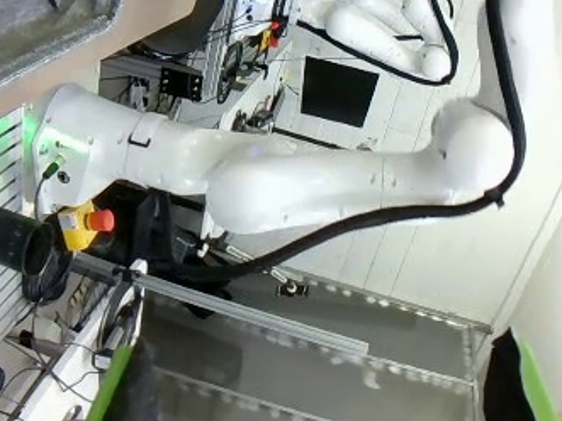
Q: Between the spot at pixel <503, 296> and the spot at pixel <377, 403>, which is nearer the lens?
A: The spot at pixel <377, 403>.
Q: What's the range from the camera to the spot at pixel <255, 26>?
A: 2.00 metres.
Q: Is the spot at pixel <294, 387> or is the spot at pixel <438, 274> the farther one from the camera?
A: The spot at pixel <438, 274>.
